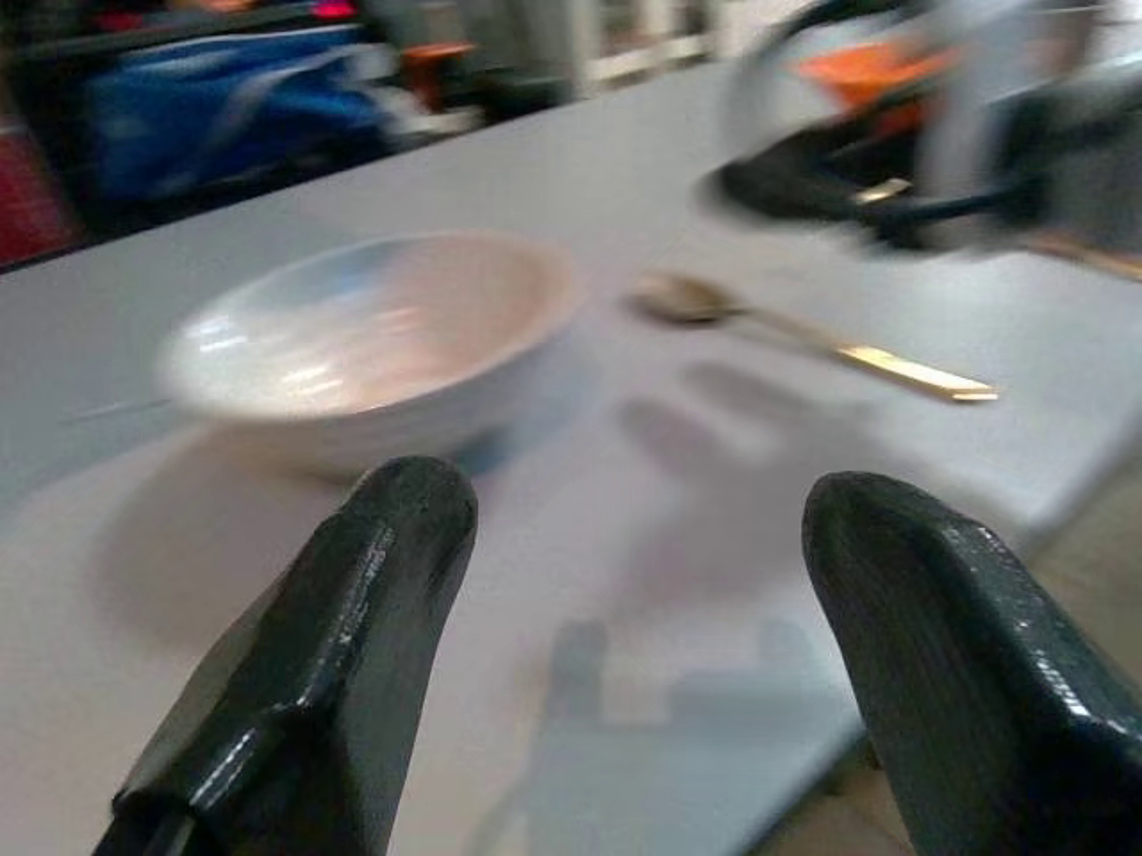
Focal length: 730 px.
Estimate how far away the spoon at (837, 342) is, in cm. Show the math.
Real span ≈ 18.7 cm
Opposite edges: (643, 288), (995, 387)
Span in pixels = √((995 − 643)² + (387 − 288)²) = 366 px
Distance from the camera = focal length × real span ÷ span in pixels = 730 × 18.7 ÷ 366 = 37.3 cm
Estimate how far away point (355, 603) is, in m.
0.066
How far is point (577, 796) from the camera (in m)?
0.187
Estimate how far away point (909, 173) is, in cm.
22.1
